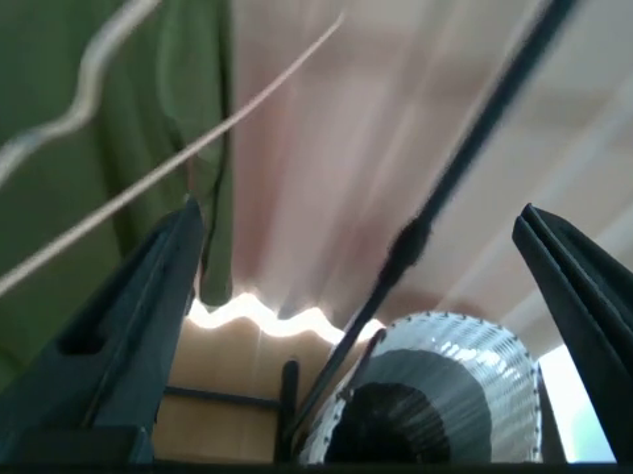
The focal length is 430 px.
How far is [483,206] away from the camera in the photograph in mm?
824

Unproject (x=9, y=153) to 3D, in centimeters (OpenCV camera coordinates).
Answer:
(-27.9, -7.6, 39.8)

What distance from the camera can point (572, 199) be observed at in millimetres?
807

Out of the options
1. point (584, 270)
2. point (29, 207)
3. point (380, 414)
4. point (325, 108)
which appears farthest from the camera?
point (380, 414)

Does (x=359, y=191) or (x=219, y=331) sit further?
(x=219, y=331)

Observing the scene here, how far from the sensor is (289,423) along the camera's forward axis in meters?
1.027

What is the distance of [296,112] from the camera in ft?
2.092

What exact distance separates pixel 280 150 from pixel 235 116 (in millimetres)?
222

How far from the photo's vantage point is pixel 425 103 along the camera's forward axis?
0.624 metres

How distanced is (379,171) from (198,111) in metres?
0.370

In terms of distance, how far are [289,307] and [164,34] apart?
85.3cm

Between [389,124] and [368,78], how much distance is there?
0.304ft

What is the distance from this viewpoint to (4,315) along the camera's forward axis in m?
0.510

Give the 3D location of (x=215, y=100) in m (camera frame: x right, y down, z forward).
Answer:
(-0.105, -0.144, 0.455)

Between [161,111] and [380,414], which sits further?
[380,414]

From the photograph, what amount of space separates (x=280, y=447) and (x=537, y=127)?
888mm

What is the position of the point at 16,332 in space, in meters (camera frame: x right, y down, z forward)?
(-0.371, 0.119, 0.539)

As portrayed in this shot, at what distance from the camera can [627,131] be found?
2.195 ft

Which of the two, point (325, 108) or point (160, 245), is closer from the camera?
point (160, 245)

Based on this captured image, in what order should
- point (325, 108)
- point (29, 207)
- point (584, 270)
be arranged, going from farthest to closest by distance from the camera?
point (325, 108) > point (29, 207) > point (584, 270)

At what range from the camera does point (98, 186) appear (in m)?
0.498

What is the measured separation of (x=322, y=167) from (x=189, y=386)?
0.650 metres

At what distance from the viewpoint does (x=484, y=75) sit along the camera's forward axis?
1.924ft
